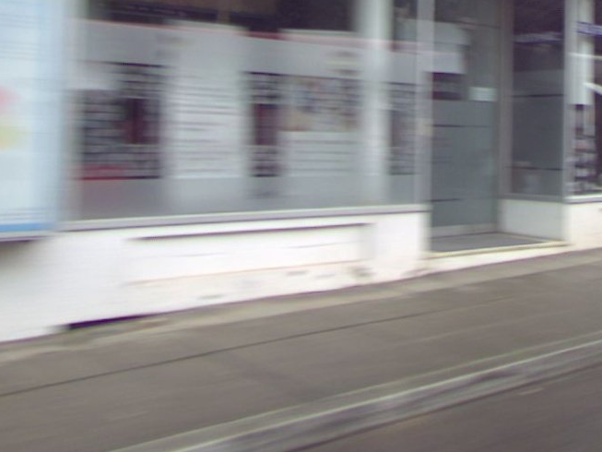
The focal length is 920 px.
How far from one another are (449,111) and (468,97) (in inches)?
30.3

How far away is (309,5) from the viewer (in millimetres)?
12013

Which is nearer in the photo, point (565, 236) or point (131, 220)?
point (131, 220)

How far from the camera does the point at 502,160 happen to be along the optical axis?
9.37 metres

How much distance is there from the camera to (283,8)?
11.8 meters

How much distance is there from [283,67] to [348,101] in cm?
121

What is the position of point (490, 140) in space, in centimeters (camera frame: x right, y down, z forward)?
(200, -85, 945)

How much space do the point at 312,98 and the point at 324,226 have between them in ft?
4.03

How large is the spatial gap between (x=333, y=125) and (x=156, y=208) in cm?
209

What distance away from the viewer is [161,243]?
6262 mm

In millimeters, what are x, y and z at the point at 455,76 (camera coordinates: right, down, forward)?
(1726, -1598, 9975)

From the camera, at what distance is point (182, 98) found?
6.74m

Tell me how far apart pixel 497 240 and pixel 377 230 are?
5.22ft

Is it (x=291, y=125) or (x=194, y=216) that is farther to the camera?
(x=291, y=125)

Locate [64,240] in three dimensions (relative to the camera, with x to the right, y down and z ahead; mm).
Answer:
(-1442, 70, 5836)

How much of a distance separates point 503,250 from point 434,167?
1.11 meters

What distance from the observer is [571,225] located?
28.9 ft

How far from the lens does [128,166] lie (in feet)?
20.1

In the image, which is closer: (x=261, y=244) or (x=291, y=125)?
(x=261, y=244)

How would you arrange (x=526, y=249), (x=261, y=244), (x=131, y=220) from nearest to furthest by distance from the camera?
1. (x=131, y=220)
2. (x=261, y=244)
3. (x=526, y=249)

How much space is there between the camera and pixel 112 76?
646cm

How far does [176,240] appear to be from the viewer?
6332 mm

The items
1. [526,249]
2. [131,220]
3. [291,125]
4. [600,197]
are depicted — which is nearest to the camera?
[131,220]
